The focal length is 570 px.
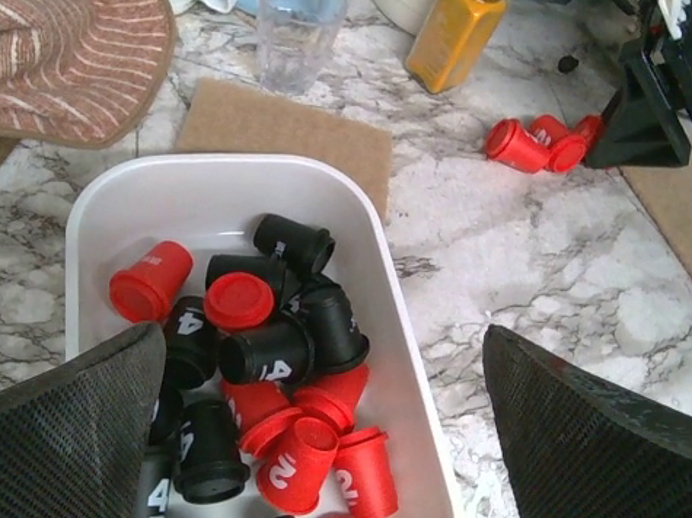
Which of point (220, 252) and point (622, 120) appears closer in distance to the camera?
point (220, 252)

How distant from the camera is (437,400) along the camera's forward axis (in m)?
0.35

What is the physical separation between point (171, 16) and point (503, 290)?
313 millimetres

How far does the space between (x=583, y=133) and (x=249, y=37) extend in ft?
0.93

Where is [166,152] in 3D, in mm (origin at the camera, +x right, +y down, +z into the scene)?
(-122, -73, 383)

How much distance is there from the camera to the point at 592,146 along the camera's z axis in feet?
1.54

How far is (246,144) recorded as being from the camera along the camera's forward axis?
1.292ft

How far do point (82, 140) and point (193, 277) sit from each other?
0.12 m

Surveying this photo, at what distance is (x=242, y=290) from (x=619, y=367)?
0.888 feet

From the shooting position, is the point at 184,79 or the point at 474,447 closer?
the point at 474,447

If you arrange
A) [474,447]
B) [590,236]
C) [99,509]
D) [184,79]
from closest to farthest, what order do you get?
1. [99,509]
2. [474,447]
3. [184,79]
4. [590,236]

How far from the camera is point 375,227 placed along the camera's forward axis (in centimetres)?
31.7

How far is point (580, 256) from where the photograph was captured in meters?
0.44

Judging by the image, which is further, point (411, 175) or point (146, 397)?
point (411, 175)

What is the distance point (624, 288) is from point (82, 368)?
42.1 centimetres

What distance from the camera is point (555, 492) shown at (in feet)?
0.33

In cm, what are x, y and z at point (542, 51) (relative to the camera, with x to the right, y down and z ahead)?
(19.2, -20.3, 56.4)

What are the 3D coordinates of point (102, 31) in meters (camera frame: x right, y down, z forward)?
(-0.178, -0.167, 0.411)

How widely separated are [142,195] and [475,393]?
0.23 meters

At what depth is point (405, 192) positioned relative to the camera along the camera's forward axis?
0.42m

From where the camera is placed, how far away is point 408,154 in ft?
1.46

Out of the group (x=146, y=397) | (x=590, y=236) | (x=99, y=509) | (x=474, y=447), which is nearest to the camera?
(x=99, y=509)

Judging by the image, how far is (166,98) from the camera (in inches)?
16.03
